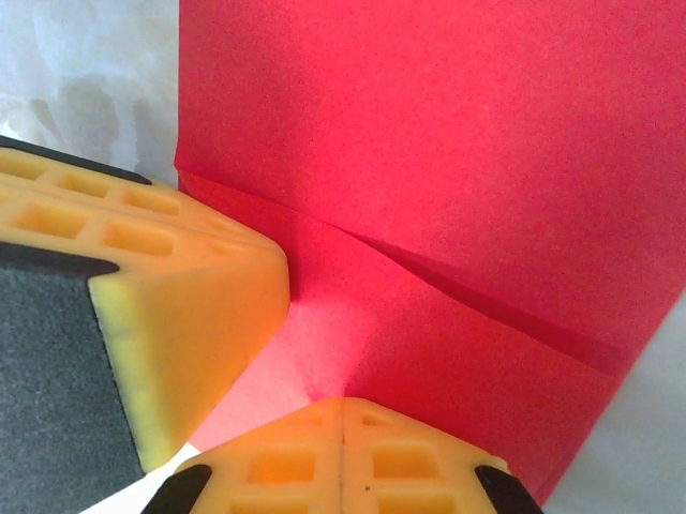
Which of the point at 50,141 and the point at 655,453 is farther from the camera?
the point at 50,141

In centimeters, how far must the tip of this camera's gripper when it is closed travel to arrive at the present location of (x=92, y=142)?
9.4

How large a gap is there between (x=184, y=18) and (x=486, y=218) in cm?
6.8

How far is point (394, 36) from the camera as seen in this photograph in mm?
62

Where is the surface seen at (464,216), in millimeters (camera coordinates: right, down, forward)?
(19, -7, 65)

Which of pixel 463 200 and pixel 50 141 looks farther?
pixel 50 141

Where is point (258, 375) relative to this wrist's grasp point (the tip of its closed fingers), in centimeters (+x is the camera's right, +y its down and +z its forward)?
(-2.1, -0.7, 1.0)

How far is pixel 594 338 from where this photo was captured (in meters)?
0.061

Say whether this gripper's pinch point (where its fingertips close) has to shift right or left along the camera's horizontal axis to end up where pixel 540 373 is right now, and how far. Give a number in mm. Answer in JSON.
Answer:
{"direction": "right", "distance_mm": 31}

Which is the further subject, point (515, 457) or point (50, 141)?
point (50, 141)

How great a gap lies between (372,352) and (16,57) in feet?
0.405

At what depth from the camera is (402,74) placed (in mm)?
64

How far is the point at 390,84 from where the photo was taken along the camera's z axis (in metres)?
0.065

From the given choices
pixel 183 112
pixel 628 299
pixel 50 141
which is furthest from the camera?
pixel 50 141

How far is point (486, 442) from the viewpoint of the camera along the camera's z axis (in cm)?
7.6

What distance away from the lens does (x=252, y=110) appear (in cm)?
7.9

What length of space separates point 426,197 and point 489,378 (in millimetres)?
33

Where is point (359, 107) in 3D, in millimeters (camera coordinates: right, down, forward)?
(3, -25, 69)

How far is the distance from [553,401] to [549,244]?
0.086 feet

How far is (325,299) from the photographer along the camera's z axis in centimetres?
8.5

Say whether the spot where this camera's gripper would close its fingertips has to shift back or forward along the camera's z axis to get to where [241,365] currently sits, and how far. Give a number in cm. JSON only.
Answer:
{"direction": "back", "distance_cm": 1.9}

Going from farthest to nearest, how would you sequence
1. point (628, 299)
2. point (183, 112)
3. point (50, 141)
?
point (50, 141) → point (183, 112) → point (628, 299)

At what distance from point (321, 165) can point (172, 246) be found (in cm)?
2.9

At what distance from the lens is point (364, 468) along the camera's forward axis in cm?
6.3

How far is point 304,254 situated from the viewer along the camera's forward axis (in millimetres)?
84

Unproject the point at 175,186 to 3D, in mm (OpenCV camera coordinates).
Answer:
(-39, -17, 97)

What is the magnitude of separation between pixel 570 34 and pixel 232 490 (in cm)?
7.4
